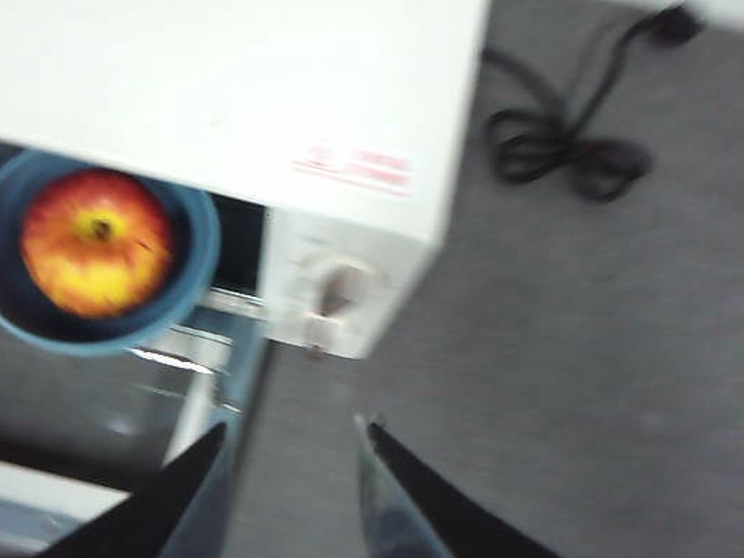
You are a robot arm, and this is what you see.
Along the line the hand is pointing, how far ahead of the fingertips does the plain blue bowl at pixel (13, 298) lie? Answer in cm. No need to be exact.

roughly 18 cm

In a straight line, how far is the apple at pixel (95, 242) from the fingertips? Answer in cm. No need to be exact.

roughly 21 cm

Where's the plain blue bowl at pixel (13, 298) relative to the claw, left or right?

left

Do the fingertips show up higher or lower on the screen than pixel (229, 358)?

lower

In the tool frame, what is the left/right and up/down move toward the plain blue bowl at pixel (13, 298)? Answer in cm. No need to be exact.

14 cm left, 3 cm down

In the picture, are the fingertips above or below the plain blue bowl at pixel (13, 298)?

below

